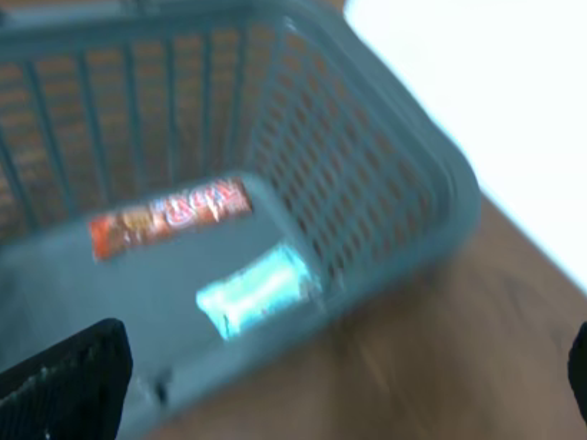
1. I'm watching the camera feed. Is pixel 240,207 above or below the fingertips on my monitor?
above
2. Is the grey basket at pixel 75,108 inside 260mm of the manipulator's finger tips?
no
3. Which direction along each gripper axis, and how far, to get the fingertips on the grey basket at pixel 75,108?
233mm left; 45mm down; 312mm forward
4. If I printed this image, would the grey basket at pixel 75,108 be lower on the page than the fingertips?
no
